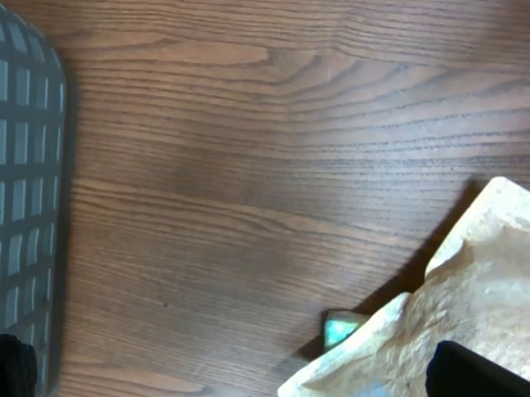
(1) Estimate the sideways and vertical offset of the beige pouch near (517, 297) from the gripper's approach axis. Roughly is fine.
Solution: Move 7 in to the right and 3 in down.
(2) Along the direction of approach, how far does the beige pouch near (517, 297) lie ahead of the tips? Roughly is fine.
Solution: 5 in forward.
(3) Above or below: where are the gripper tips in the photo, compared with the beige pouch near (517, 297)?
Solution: In the photo, the gripper tips are below the beige pouch near (517, 297).
